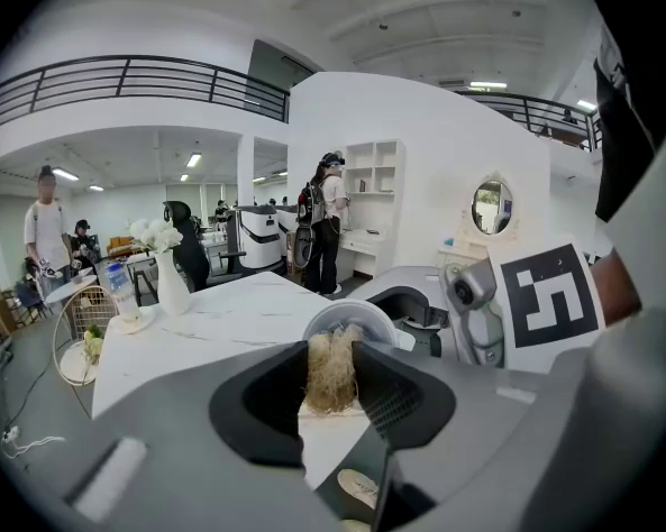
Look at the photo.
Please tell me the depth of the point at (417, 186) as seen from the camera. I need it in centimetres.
Roughly 182 centimetres.
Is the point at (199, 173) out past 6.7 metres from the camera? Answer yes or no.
no
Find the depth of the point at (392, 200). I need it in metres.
Approximately 2.01 metres.
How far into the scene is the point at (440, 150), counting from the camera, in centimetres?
It's about 154 centimetres away.
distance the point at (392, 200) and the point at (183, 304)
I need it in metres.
It's about 2.23 metres.
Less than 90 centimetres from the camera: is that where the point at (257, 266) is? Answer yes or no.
no
